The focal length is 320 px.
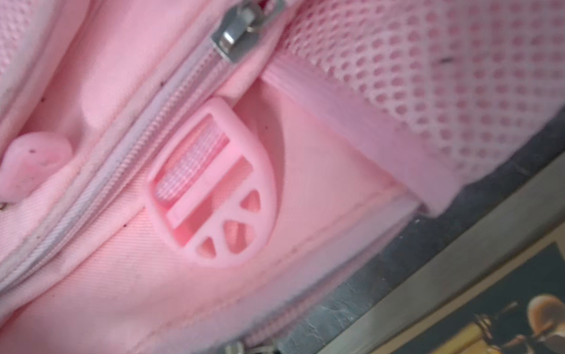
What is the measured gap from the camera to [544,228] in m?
0.137

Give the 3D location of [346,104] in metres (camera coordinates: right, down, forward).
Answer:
(0.013, -0.014, 0.068)

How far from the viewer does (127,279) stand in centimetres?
8.9

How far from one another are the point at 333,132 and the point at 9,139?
0.079 meters

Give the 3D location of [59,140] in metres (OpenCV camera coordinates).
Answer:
(-0.056, -0.009, 0.073)

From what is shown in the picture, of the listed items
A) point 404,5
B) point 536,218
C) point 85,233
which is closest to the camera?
point 404,5

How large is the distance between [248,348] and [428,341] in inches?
4.16

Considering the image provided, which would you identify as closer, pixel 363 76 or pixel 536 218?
pixel 363 76

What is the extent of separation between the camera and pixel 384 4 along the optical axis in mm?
68

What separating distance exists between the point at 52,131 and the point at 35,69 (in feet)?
0.048

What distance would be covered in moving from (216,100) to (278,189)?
0.025 m

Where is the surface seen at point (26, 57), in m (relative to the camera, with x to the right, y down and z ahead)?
(-0.059, -0.026, 0.067)

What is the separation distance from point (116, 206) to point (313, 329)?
0.118 m

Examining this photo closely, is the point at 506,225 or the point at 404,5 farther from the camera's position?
the point at 506,225

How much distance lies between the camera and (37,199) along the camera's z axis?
0.080 meters

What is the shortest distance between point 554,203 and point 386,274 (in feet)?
0.234

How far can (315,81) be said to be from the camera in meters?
0.071

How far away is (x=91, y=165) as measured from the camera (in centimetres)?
7.8

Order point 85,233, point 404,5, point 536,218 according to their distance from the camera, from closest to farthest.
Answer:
1. point 404,5
2. point 85,233
3. point 536,218

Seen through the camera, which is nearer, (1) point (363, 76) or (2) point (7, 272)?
(1) point (363, 76)

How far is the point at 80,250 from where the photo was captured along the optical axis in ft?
0.293

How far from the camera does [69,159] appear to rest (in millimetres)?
77

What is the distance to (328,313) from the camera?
160 mm
